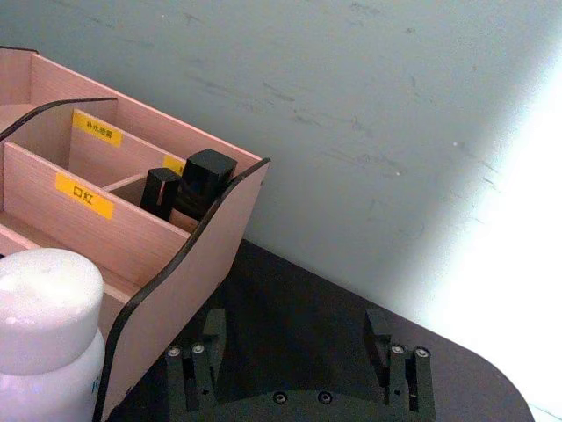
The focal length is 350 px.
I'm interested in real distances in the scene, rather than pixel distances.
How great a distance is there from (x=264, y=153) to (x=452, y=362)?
0.319 metres

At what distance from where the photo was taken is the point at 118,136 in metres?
0.288

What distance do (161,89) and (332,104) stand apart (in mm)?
211

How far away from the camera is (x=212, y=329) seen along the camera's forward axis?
146mm

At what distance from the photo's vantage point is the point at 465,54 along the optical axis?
1.062 feet

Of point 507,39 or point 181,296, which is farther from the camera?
point 507,39

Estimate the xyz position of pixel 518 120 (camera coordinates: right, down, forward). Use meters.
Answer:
(0.232, -0.087, 0.331)

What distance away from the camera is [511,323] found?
40.1 cm

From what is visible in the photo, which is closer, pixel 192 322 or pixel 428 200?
pixel 192 322

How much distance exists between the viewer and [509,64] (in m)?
0.317

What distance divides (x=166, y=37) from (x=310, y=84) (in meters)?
0.179

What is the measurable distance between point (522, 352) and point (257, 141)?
0.404 m

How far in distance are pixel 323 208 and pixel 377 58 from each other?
17.3 centimetres

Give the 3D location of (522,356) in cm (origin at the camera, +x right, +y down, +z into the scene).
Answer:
(29.2, 17.5, 41.2)

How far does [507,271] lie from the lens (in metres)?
0.382

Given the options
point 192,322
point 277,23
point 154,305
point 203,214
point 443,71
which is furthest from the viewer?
point 277,23

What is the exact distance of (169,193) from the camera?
9.99 inches

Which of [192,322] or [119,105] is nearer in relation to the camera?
[192,322]

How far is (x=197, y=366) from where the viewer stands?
0.423 ft

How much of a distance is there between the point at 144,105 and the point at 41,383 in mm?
276

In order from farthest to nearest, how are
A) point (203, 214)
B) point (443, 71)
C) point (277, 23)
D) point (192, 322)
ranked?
1. point (277, 23)
2. point (443, 71)
3. point (192, 322)
4. point (203, 214)

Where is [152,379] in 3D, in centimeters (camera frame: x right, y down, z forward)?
(-9.1, 12.1, 24.8)

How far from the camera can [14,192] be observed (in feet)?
0.857
